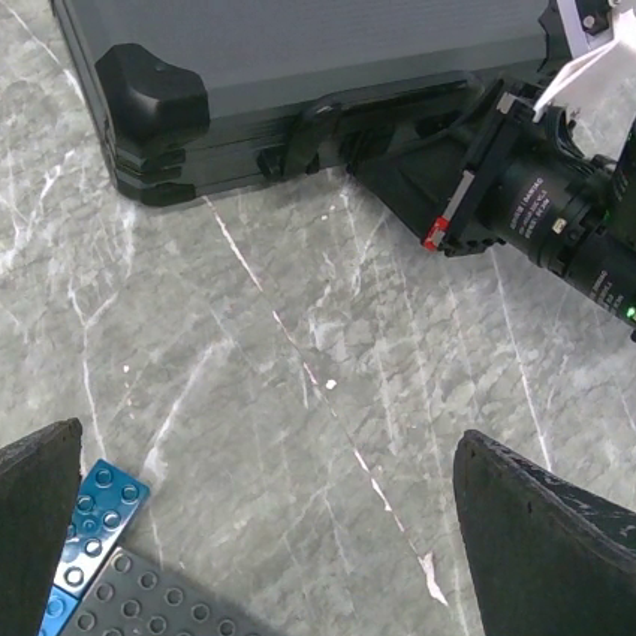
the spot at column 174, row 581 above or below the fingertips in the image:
below
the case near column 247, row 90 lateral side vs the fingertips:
left
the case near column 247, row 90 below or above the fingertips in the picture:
above
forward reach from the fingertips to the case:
25.9 centimeters
